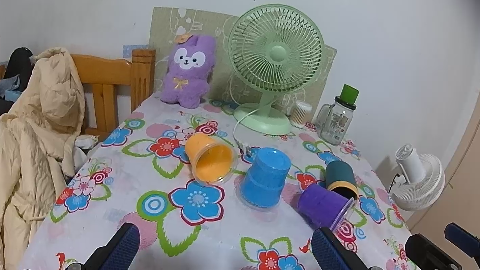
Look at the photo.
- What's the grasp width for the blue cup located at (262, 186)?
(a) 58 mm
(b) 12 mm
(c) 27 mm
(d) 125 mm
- (a) 58 mm
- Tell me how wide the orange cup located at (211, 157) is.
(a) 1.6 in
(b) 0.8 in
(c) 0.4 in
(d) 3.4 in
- (d) 3.4 in
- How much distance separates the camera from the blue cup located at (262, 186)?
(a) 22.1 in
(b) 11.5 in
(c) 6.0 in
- (b) 11.5 in
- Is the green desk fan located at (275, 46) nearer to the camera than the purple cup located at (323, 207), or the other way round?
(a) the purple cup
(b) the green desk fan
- (a) the purple cup
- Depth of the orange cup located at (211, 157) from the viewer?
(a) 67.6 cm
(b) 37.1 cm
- (b) 37.1 cm
